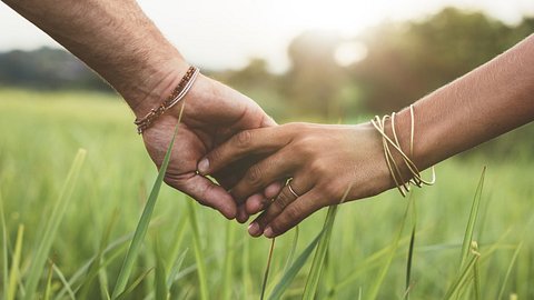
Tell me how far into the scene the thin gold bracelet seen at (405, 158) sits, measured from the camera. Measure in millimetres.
773mm
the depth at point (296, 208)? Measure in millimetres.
815mm
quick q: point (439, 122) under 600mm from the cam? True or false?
False
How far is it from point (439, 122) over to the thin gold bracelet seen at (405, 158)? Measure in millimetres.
41mm
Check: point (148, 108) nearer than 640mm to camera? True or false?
False
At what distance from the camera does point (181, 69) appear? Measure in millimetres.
820mm
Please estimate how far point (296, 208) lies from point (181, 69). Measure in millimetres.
157mm
